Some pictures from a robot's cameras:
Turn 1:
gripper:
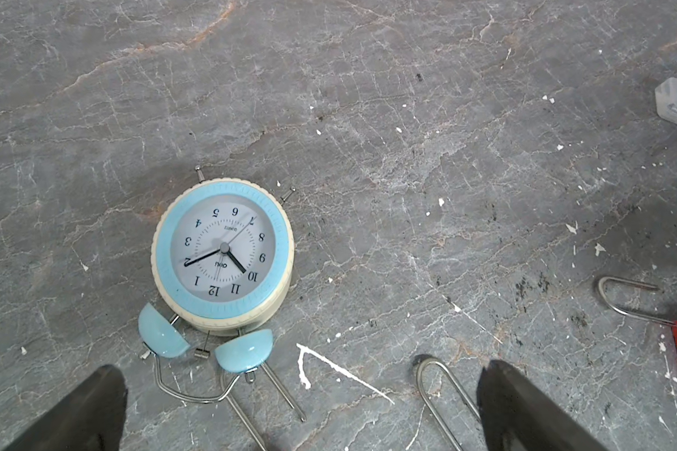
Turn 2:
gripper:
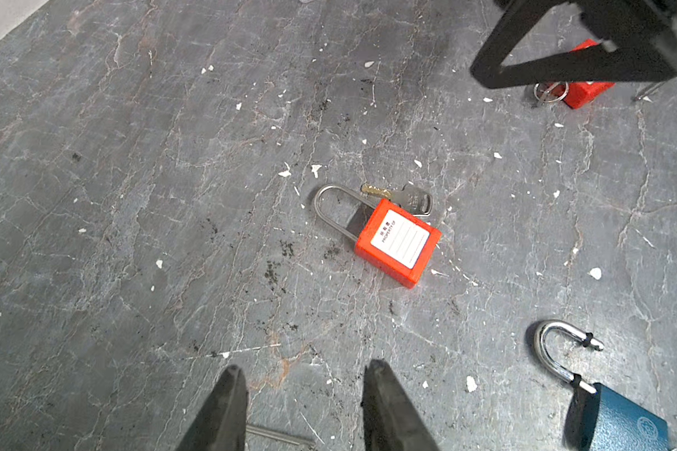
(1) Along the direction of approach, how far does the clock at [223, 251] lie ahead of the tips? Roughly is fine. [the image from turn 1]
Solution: The clock at [223, 251] is 12 cm ahead.
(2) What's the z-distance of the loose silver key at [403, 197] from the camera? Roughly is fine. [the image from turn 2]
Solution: Looks like 29 cm.
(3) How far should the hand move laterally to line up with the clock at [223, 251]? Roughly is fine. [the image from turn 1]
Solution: It's 4 cm to the left.
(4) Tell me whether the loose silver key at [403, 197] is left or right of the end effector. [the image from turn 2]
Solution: For the loose silver key at [403, 197], it's right.
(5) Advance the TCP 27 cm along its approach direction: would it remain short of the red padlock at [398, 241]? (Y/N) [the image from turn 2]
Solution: N.
